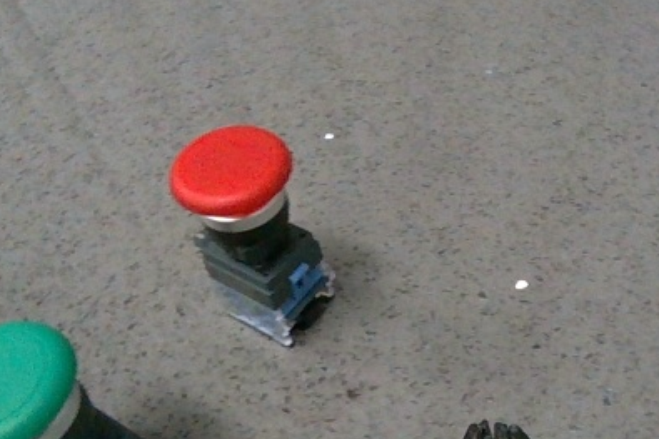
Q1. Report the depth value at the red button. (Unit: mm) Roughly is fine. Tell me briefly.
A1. Roughly 203 millimeters.

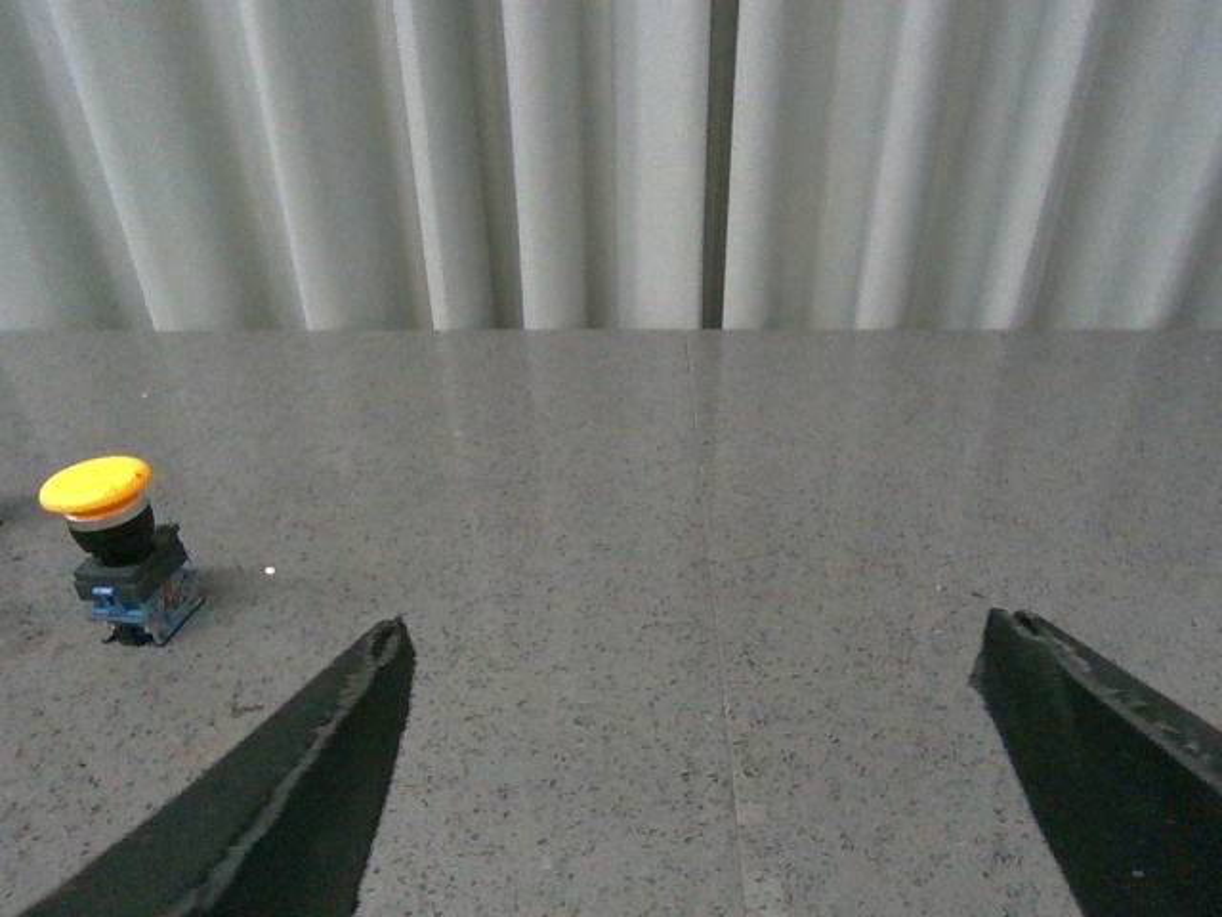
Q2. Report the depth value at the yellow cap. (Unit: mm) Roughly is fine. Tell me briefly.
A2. Roughly 298 millimeters.

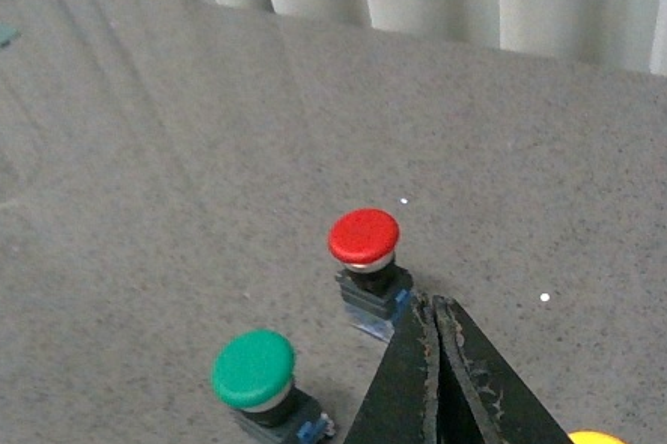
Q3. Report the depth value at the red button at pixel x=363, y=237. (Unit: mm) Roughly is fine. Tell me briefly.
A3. Roughly 316 millimeters.

